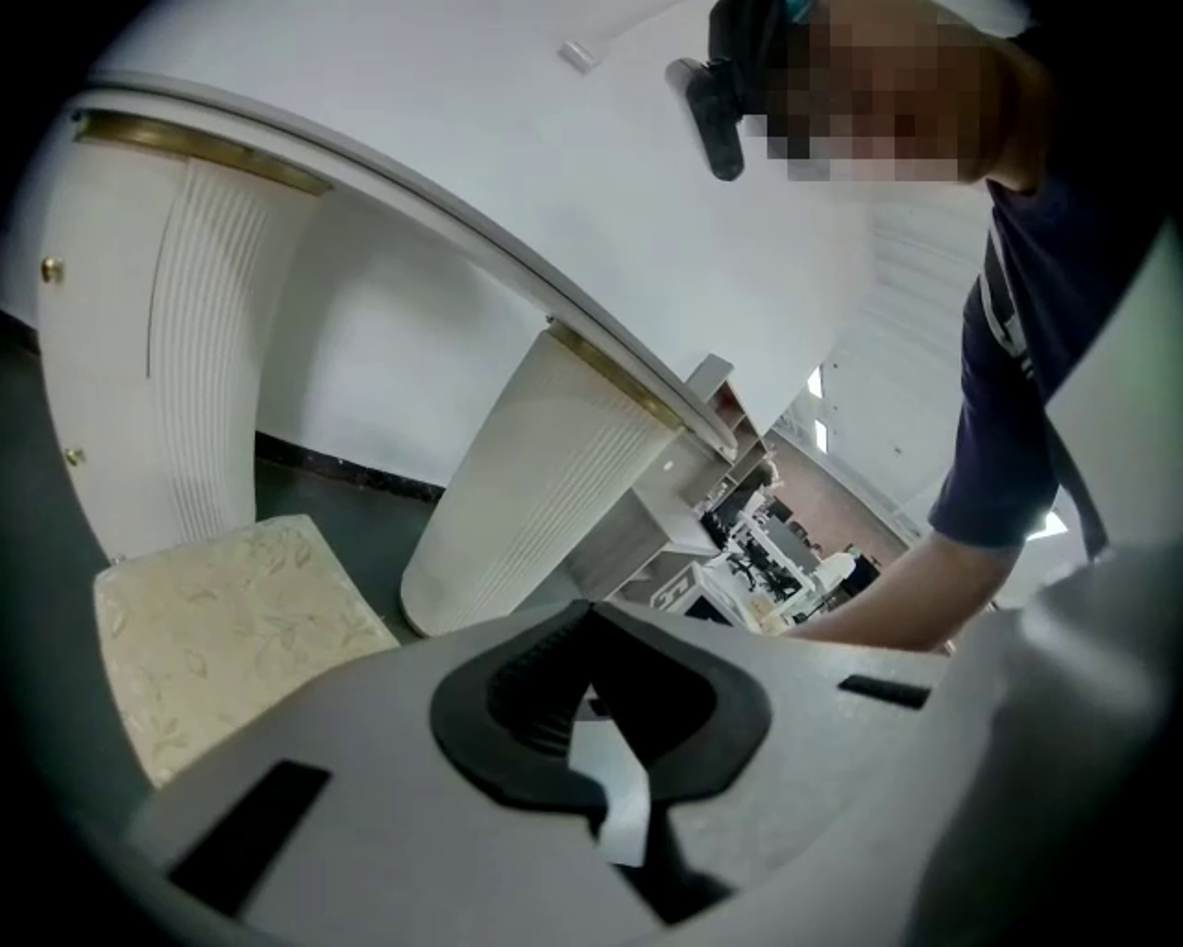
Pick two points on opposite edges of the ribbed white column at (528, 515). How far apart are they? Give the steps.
Actual size ≈ 24.0 cm
Edge pixels: (463, 466), (570, 548)
Size in the image = √((570 - 463)² + (548 - 466)²) = 135 px
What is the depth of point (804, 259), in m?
0.935
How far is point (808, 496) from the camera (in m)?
4.367
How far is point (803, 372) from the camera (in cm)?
152.7
